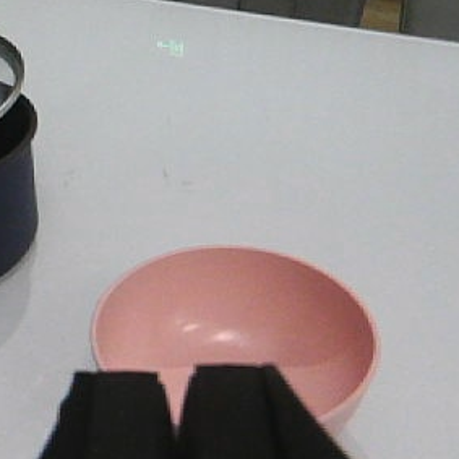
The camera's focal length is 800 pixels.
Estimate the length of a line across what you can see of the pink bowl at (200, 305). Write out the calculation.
Real size ≈ 13.3 cm
Edges: (94, 324), (376, 347)
Size in the image = √((376 − 94)² + (347 − 324)²) = 283 px
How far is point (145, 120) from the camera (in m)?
0.697
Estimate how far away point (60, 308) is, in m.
0.477
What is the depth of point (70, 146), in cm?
65.4
